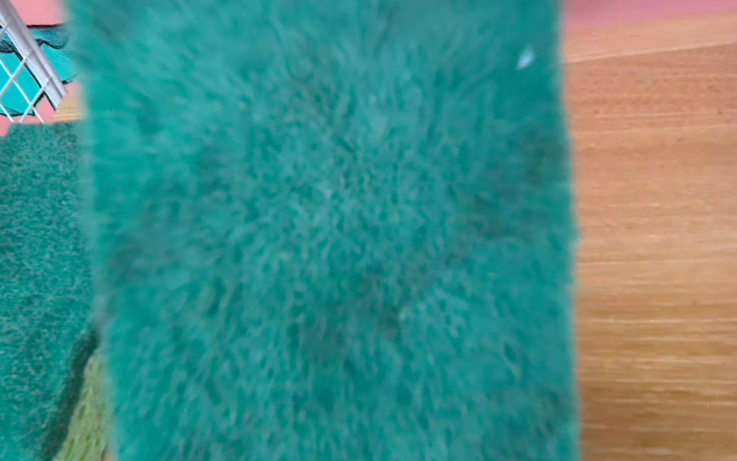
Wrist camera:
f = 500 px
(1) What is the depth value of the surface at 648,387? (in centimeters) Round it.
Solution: About 11 cm
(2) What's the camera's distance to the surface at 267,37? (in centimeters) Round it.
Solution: About 6 cm
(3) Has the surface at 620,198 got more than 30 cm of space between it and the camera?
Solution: No
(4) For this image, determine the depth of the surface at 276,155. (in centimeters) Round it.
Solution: About 6 cm
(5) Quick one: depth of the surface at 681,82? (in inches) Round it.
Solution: About 7 in
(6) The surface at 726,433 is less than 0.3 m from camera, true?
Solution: Yes
